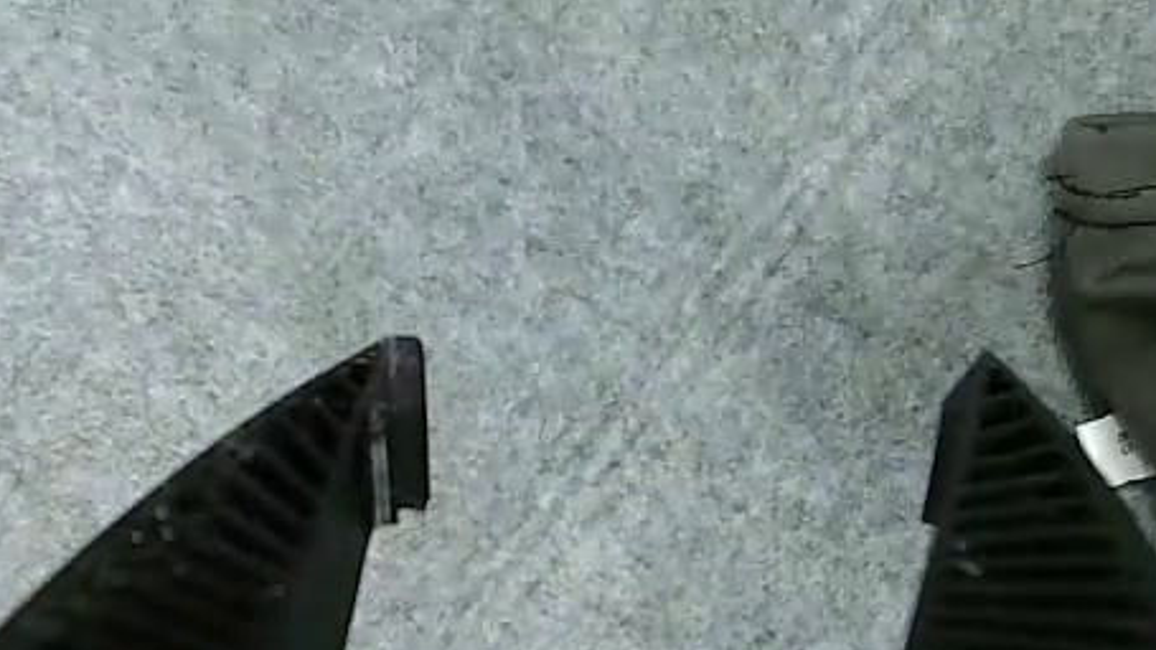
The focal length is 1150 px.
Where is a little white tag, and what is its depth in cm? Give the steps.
Location: (1121, 450)
Opposite edges: (1093, 423), (1133, 481)
Size in the image = sqrt((1133 - 1093)**2 + (481 - 423)**2) = 70 px
Real size ~ 1.5 cm
Distance = focal length * real size / size in the image = 1150 * 1.5 / 70 = 24.6 cm
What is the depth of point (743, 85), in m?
0.238
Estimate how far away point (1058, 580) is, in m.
0.090
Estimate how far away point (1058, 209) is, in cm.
23.3
